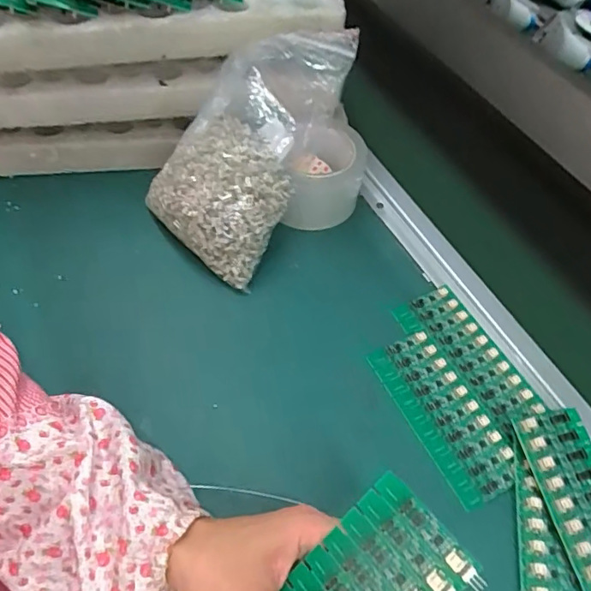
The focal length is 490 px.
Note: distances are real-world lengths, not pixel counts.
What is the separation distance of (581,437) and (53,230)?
1.644ft

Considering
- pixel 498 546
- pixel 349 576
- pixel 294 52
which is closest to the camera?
pixel 349 576

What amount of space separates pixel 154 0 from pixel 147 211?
0.190 meters

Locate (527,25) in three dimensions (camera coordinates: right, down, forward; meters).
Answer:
(0.369, -0.431, 0.785)

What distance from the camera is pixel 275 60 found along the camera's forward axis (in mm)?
391

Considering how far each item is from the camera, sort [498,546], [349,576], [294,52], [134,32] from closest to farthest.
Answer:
1. [349,576]
2. [498,546]
3. [294,52]
4. [134,32]

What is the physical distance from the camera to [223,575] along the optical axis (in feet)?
0.839

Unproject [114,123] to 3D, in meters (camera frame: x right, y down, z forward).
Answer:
(-0.181, -0.171, 0.492)

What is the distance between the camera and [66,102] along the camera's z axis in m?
0.464

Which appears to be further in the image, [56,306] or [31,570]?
[56,306]

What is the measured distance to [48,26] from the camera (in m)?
0.413

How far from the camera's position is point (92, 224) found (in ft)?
1.634

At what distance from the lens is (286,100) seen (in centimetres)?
39.4

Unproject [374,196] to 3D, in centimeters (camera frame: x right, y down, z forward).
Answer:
(8.3, -10.3, 51.5)

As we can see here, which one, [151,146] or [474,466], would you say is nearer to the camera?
[474,466]

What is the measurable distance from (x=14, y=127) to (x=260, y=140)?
246mm

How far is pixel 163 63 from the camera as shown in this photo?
1.498ft

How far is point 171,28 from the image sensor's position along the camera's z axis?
0.429m

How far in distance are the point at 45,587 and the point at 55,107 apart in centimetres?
39.9

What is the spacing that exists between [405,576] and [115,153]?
1.507 ft

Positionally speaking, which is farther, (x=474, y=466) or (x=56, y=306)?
(x=56, y=306)

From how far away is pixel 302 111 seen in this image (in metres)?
0.389

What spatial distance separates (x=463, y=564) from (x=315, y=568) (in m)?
0.078
